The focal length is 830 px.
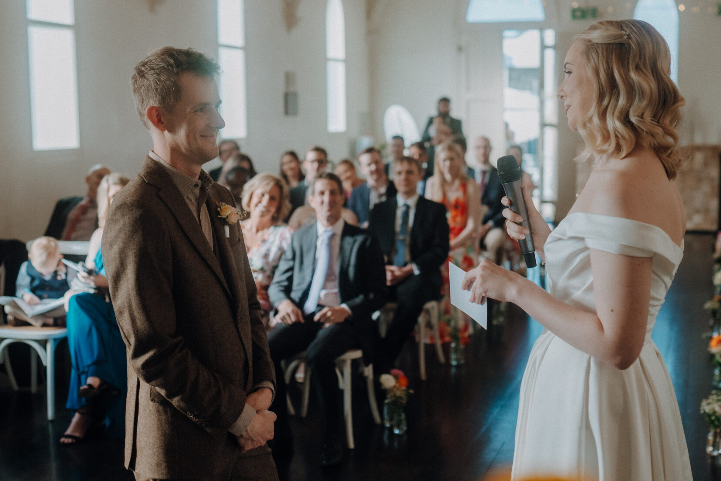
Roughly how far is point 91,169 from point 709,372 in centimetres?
550

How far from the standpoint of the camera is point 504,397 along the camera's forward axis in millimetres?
4784

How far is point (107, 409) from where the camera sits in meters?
4.36

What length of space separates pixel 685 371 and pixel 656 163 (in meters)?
4.10

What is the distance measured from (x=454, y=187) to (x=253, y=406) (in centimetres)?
427

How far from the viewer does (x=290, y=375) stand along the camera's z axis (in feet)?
16.1

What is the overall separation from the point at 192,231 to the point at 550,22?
37.7 ft

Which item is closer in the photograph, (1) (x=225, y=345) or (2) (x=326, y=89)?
(1) (x=225, y=345)

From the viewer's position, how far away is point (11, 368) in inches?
203

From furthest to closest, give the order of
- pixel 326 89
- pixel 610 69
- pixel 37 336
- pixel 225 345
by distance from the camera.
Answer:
1. pixel 326 89
2. pixel 37 336
3. pixel 225 345
4. pixel 610 69

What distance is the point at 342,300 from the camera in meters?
4.28

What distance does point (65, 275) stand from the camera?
4871mm

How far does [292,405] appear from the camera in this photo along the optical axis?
4.82m

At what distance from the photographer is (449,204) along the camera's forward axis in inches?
237

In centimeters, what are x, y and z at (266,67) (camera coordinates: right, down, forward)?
(-121, -223, 1064)

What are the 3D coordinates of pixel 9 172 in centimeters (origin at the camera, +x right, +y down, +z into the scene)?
(-283, -55, 680)

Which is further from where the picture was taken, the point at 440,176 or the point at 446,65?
the point at 446,65

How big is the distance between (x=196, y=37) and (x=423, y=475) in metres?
6.74

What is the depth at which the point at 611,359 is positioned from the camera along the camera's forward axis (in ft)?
4.95

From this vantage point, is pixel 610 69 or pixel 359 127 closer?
pixel 610 69

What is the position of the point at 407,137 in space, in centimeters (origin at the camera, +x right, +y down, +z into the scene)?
(76, -164, 1315)

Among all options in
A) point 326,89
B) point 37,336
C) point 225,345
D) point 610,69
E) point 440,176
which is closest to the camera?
point 610,69

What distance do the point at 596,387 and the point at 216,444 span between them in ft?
2.83
